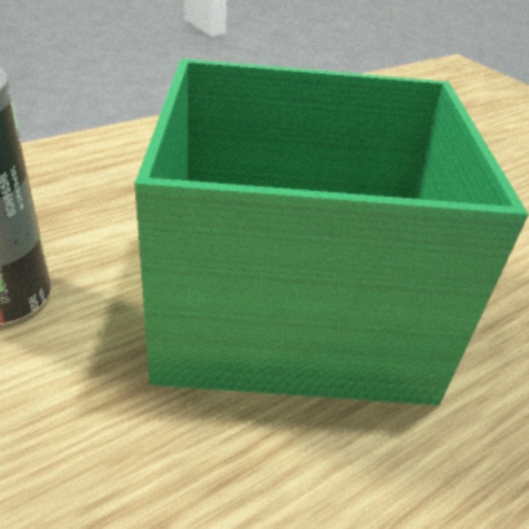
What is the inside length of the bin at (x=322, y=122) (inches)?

5.6 inches.

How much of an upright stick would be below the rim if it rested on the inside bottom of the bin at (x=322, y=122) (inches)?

4.6 inches.

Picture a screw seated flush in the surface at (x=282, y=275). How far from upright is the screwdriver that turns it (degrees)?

90 degrees.

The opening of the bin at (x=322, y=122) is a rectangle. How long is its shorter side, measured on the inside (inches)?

4.8 inches.

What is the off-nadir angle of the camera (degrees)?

50 degrees.

